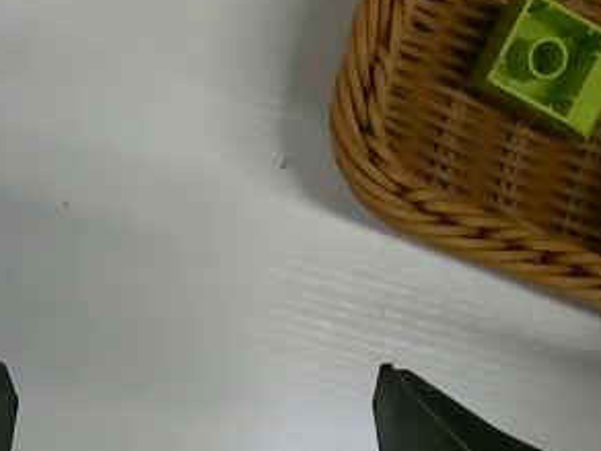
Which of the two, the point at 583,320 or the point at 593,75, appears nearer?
the point at 593,75

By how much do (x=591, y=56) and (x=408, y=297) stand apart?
10.4 cm

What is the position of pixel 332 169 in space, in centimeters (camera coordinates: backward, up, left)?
(-30.0, 2.0, -1.1)

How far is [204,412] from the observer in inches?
12.05

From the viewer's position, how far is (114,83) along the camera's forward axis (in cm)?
28.8

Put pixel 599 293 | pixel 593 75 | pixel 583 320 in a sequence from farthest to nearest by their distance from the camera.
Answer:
pixel 583 320, pixel 593 75, pixel 599 293

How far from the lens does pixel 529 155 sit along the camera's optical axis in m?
0.301

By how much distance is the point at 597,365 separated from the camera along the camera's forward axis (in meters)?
0.321

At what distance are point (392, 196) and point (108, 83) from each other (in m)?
0.114

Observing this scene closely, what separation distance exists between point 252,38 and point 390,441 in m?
0.186

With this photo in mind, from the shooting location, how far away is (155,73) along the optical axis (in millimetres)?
289

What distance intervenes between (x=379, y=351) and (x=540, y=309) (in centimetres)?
6.3

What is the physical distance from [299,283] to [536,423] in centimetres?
11.0

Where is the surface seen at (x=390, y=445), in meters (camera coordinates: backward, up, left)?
(-0.141, -0.039, -0.016)

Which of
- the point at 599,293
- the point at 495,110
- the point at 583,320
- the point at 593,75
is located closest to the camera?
the point at 599,293

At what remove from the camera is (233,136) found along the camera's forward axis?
29.5 cm

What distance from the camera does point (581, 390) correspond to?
322mm

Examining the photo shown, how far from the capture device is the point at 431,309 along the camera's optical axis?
31.1cm

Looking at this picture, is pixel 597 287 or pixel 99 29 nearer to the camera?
pixel 597 287

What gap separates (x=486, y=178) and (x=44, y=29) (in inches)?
6.58

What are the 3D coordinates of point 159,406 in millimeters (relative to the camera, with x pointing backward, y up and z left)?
(-304, -70, 54)

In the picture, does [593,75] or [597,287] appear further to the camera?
[593,75]

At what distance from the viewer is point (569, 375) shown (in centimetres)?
32.0
